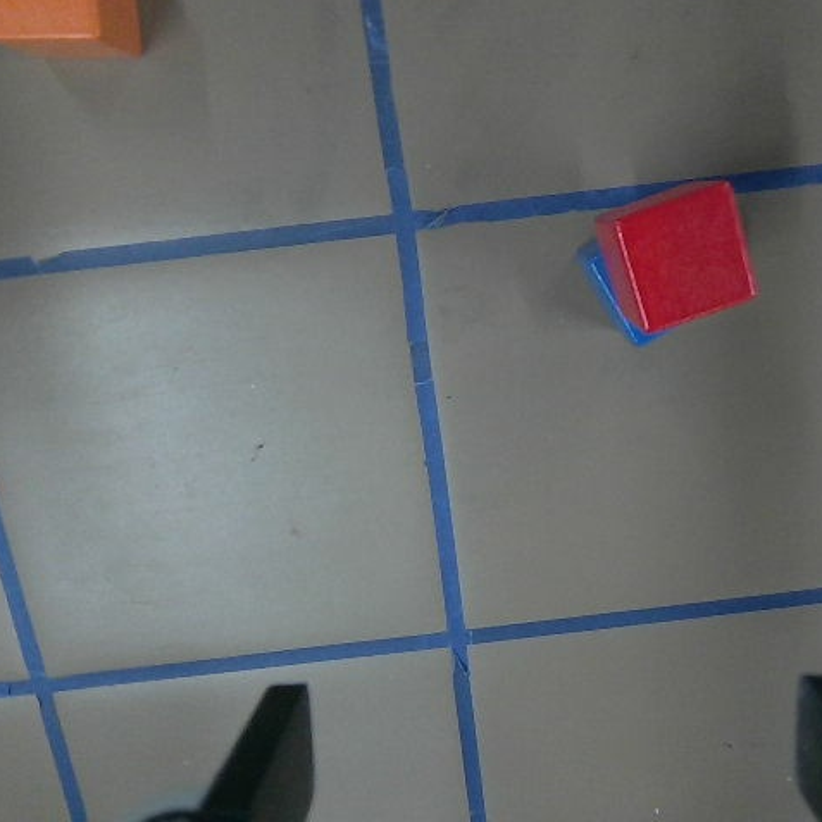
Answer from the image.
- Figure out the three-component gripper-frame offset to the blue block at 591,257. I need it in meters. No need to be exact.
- Right by 0.04 m, up by 0.10 m, forward by 0.23 m.
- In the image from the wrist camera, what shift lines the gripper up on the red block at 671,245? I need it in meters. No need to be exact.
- Right by 0.06 m, up by 0.10 m.
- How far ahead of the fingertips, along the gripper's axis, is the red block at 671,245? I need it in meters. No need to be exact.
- 0.18 m.
